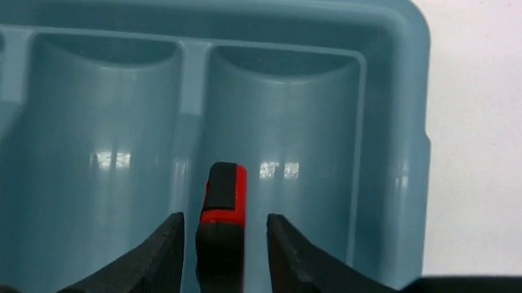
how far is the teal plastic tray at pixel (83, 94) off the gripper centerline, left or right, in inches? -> Just about 4.2 in to the left.
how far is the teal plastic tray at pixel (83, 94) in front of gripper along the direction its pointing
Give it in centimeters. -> Close to 15.1 cm.
